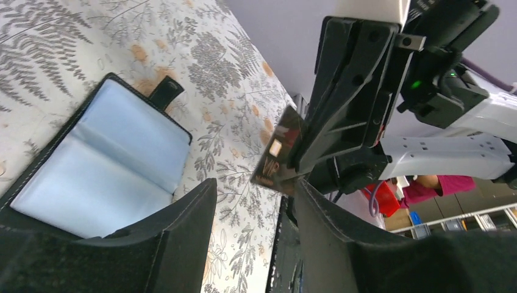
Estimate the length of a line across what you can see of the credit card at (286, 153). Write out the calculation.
Actual size ≈ 5.3 cm
Opposite edges: (271, 189), (302, 118)
Size in the image = √((302 − 271)² + (189 − 118)²) = 77 px
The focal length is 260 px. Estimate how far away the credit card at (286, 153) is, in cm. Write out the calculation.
Depth = focal length × actual size ÷ size in the image = 260 × 5.3 ÷ 77 = 17.9 cm
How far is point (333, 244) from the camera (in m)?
0.074
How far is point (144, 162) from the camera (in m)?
0.226
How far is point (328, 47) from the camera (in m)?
0.205
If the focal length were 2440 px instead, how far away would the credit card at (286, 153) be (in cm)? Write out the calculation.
Depth = focal length × actual size ÷ size in the image = 2440 × 5.3 ÷ 77 = 167.9 cm
